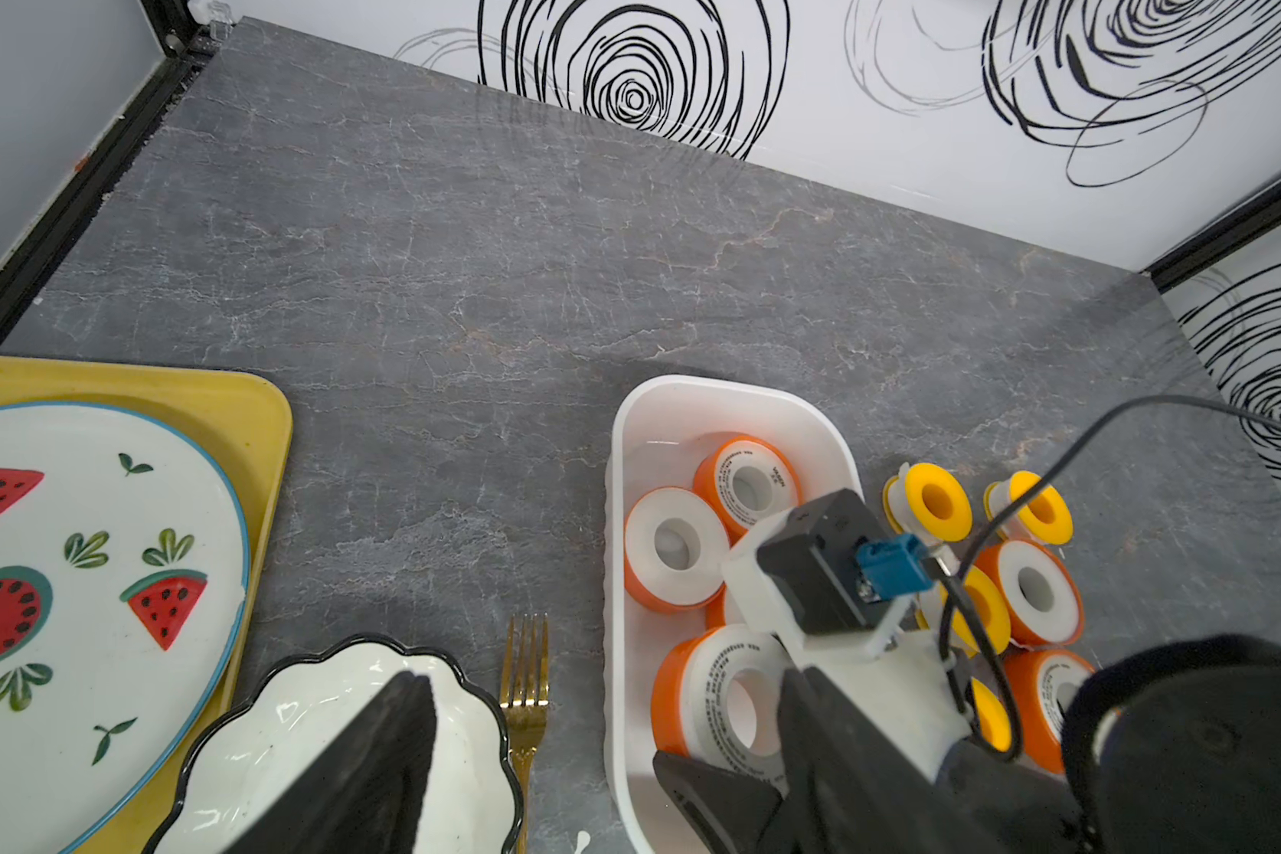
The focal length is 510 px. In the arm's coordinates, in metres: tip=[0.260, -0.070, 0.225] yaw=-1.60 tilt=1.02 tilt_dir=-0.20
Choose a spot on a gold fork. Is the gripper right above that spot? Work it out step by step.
Gold fork: pixel (525, 670)
Where the gripper would land: (507, 710)
Error right in the picture ~ 0.013 m
Error up in the picture ~ 0.018 m
Picture right, in the arm's axes = (cos(yaw), sin(yaw)) = (cos(-1.60), sin(-1.60)) = (-0.029, -1.000)
Picture up, in the arm's axes = (-sin(yaw), cos(yaw)) = (1.000, -0.029)
Move = error right * picture right + error up * picture up = 0.013 * (-0.029, -1.000) + 0.018 * (1.000, -0.029) = (0.018, -0.014) m
Target = tip + move = (0.260, -0.070) + (0.018, -0.014) = (0.278, -0.084) m
Distance to move = sqrt(0.018**2 + (-0.014)**2) = 0.023 m
Lined up (within 0.02 m)? 0.023 >= 0.02, so no
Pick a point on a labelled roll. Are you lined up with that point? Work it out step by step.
Labelled roll: pixel (678, 545)
Where the gripper would land: (507, 710)
Error right in the picture ~ 0.106 m
Error up in the picture ~ 0.087 m
Picture right, in the arm's axes = (cos(yaw), sin(yaw)) = (cos(-1.60), sin(-1.60)) = (-0.029, -1.000)
Picture up, in the arm's axes = (-sin(yaw), cos(yaw)) = (1.000, -0.029)
Move = error right * picture right + error up * picture up = 0.106 * (-0.029, -1.000) + 0.087 * (1.000, -0.029) = (0.084, -0.109) m
Target = tip + move = (0.260, -0.070) + (0.084, -0.109) = (0.344, -0.179) m
Distance to move = sqrt(0.084**2 + (-0.109)**2) = 0.138 m
Lined up (within 0.02 m)? 0.138 >= 0.02, so no
